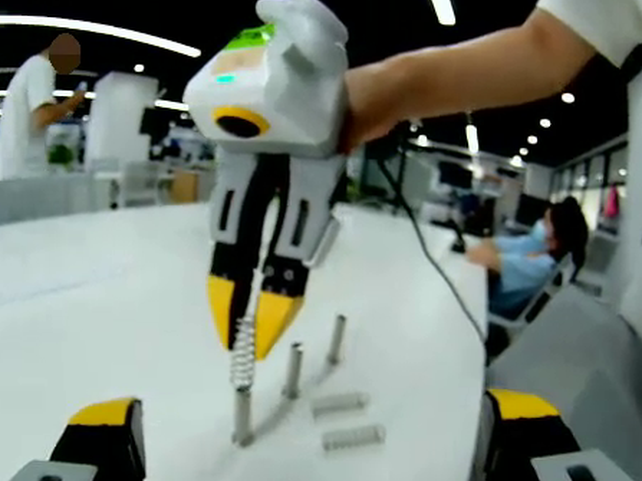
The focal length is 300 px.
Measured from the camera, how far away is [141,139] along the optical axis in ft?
15.354

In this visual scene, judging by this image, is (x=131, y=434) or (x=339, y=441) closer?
(x=131, y=434)

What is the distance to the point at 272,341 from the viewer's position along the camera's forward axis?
17.1 cm

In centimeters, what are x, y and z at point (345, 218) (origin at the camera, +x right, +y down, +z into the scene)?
(11.6, -10.2, 144.3)

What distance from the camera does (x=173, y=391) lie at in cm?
23.3

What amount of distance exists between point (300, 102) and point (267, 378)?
0.261 metres

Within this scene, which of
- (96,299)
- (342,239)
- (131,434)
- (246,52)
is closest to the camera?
(131,434)

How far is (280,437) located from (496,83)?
342 mm

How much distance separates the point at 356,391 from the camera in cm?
28.4

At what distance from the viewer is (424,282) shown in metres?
0.680

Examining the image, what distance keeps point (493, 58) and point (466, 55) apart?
0.083 feet

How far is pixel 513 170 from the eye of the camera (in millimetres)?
5212

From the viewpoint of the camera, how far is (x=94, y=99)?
4057mm

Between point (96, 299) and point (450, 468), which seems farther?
point (96, 299)

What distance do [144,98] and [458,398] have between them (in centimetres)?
616.5

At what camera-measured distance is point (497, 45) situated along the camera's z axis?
18.8cm

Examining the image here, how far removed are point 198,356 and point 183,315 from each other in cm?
9.8

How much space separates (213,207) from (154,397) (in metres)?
0.184

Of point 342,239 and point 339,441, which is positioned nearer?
point 339,441

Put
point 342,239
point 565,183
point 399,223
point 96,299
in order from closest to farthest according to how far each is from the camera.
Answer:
point 96,299
point 342,239
point 399,223
point 565,183

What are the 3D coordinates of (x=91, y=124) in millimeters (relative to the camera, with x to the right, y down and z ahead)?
(-4165, -2223, 4136)

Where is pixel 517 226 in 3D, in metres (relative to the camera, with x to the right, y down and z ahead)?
(2.224, -0.191, 2.940)

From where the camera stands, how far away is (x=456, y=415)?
25.3cm
